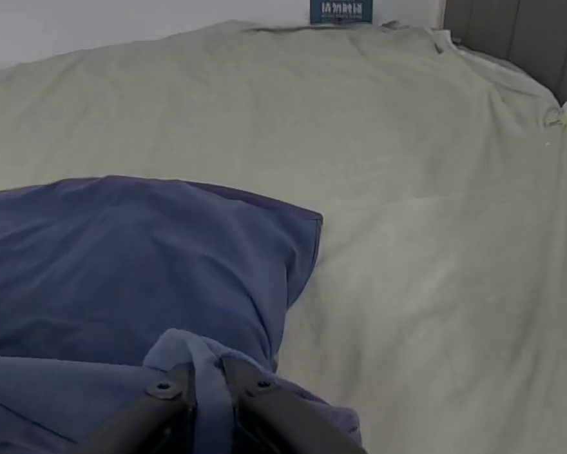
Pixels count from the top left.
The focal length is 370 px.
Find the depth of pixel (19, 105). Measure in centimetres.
approx. 54.1 cm
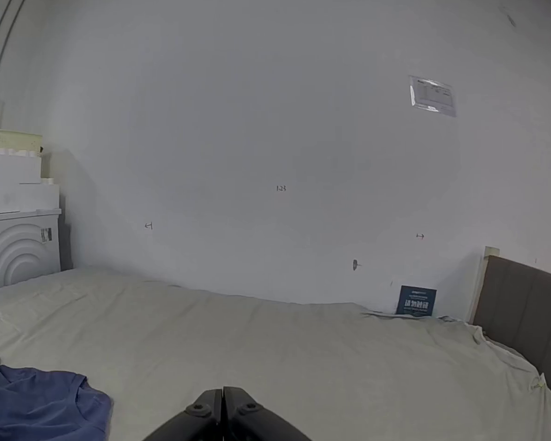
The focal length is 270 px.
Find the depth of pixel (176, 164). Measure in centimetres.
approx. 119.8 cm
